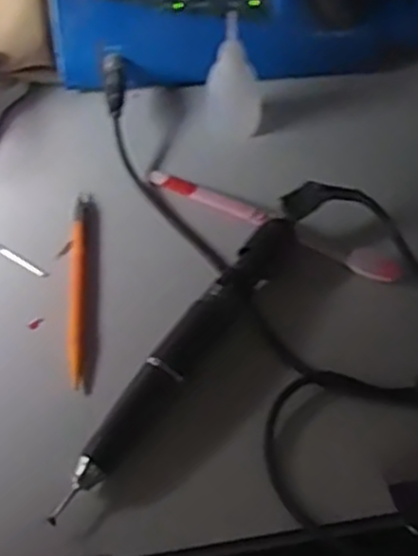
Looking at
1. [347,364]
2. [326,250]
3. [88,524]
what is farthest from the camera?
[326,250]

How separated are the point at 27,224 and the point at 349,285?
204 mm

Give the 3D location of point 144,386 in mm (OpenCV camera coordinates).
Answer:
(-34, 58, 384)

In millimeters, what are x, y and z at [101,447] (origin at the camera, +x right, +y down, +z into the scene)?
(-56, 88, 373)

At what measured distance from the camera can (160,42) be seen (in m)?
0.51

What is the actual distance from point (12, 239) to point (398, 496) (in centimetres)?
27.6

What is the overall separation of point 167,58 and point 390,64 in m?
0.15

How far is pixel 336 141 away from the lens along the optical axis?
1.656ft

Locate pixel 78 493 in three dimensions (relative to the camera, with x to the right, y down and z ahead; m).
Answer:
(-0.066, 0.110, 0.362)

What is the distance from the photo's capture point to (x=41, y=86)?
1.737 feet

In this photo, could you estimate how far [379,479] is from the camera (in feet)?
1.21

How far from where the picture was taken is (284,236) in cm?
44.0

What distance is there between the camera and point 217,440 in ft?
1.27

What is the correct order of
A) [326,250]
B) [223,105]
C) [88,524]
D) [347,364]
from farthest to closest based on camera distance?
[223,105], [326,250], [347,364], [88,524]

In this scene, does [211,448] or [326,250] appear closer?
[211,448]

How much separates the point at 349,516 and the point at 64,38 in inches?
13.94

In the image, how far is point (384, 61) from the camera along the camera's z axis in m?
0.53

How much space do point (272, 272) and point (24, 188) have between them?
0.17 metres

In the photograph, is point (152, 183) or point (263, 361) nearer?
point (263, 361)

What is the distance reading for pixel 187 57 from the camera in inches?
20.09

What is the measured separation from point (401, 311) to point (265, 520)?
0.464 ft

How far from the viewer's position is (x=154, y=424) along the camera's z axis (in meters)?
0.39

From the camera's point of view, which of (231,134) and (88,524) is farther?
(231,134)
